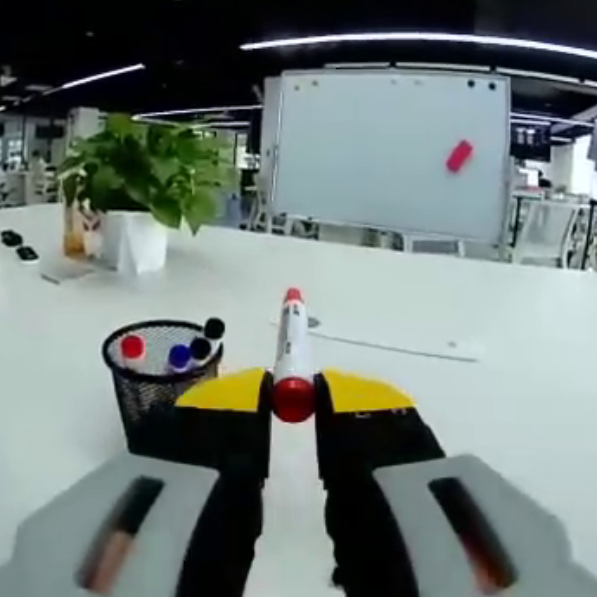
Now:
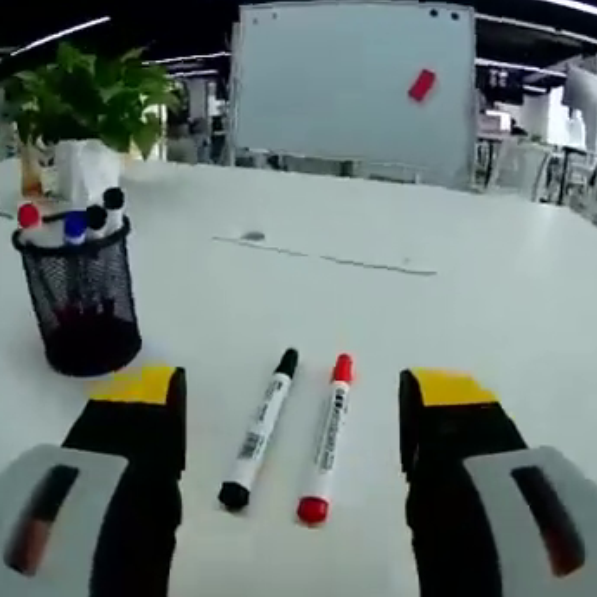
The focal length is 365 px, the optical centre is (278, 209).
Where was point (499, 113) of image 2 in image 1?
[527, 170]
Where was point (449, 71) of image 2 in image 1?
[485, 141]
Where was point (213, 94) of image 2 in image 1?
[243, 146]
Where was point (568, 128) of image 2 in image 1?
[594, 181]
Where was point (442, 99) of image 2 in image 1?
[478, 169]
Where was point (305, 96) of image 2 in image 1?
[344, 164]
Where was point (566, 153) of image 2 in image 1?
[592, 205]
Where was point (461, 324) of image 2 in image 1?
[504, 413]
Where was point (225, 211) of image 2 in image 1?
[276, 292]
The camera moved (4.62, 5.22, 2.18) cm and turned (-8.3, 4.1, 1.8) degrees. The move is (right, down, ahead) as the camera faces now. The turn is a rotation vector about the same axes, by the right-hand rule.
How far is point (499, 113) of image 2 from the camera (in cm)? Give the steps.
Match in image 1: (527, 170)
Lens distortion: too large to triangulate
Estimated depth ≈ 288.8 cm
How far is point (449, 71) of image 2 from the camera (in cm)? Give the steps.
Match in image 1: (485, 141)
Lens distortion: too large to triangulate
Estimated depth ≈ 107.9 cm
